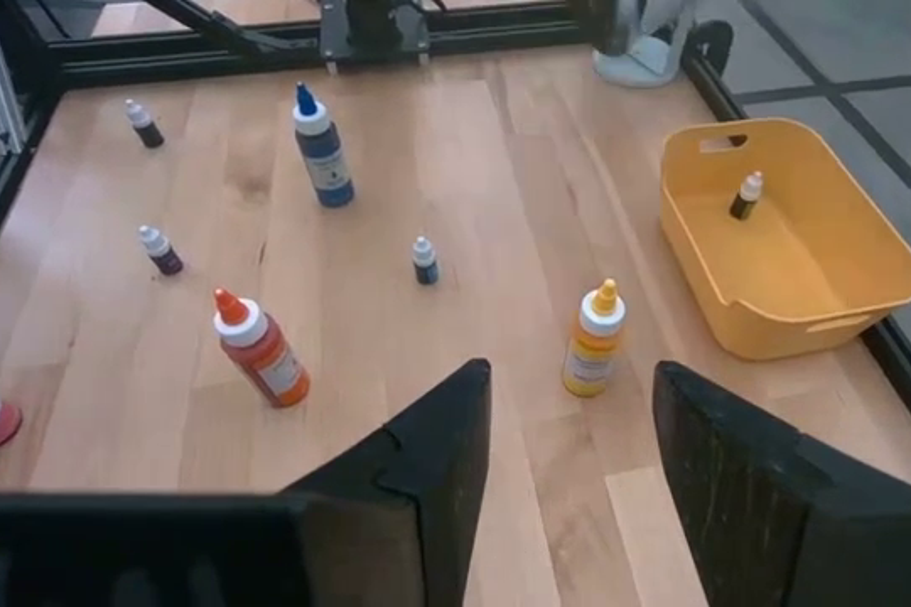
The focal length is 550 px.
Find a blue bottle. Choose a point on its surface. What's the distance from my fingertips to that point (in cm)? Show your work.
Where the fingertips would meet: at (576, 392), depth ~ 10.9 cm
Blue bottle: at (316, 128), depth ~ 44.9 cm
Ahead = object depth - fingertip depth = 44.9 - 10.9 = 34.0 cm
Right of the fingertips ~ -18.2 cm
Down from the fingertips ~ -15.9 cm
Straight-line distance = sqrt(ahead**2 + right**2 + down**2) = sqrt(34.0**2 + (-18.2)**2 + (-15.9)**2) = 41.7 cm
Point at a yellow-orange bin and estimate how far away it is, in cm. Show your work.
Pixel: (800, 272)
Opposite edges: (684, 275), (859, 188)
Size in the image = sqrt((859 - 684)**2 + (275 - 188)**2) = 195 px
Physical size ~ 15.2 cm
Depth = focal length * physical size / size in the image = 550 * 15.2 / 195 = 42.9 cm
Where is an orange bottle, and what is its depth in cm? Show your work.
Pixel: (257, 348)
Opposite edges: (236, 365), (277, 327)
Size in the image = sqrt((277 - 236)**2 + (365 - 327)**2) = 56 px
Physical size ~ 3.4 cm
Depth = focal length * physical size / size in the image = 550 * 3.4 / 56 = 33.4 cm
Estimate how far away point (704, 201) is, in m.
0.527
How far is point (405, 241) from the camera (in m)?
0.492
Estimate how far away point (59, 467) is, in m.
0.365
